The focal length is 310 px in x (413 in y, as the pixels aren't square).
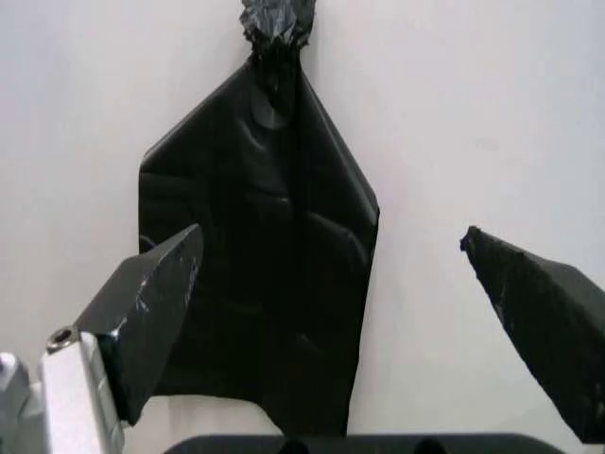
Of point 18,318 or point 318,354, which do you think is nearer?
point 318,354

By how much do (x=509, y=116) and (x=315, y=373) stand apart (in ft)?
1.008

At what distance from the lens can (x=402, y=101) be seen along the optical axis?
35.1cm

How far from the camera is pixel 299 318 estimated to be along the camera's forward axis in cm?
37.3

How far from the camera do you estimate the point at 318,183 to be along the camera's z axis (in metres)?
0.346

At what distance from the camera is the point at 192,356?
0.422 m

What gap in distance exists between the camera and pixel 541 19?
0.310 metres

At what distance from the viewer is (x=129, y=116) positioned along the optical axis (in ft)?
1.428

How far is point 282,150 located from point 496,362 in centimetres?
32.3

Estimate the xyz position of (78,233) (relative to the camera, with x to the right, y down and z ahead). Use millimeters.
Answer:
(-350, 4, 484)

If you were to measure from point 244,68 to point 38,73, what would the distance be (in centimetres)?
34.7

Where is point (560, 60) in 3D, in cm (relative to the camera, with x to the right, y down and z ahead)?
(26.9, -13.0, 31.1)

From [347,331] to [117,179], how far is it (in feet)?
1.216

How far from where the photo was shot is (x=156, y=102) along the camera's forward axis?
423 millimetres

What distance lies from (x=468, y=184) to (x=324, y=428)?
275mm

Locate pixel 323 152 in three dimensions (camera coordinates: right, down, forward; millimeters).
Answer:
(27, -63, 337)

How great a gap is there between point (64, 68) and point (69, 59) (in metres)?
0.014

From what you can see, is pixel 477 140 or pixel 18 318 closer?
pixel 477 140

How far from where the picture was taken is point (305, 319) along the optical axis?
368mm

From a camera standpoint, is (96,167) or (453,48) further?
(96,167)

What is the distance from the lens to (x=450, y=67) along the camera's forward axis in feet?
1.099
